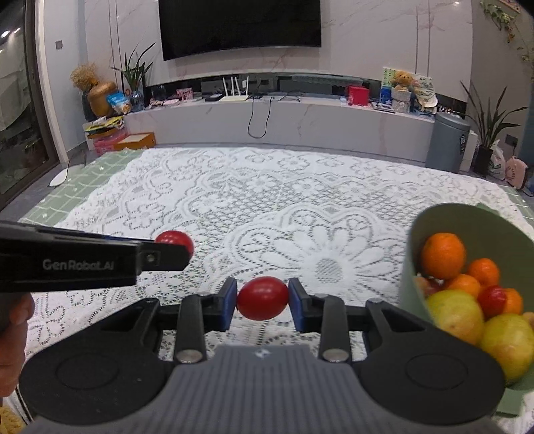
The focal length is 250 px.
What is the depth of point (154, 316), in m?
0.079
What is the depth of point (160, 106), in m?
1.770
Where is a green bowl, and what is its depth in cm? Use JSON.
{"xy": [434, 220], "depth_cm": 19.9}
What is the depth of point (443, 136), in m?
1.159
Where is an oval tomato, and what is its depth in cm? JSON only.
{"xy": [263, 298], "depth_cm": 13.3}
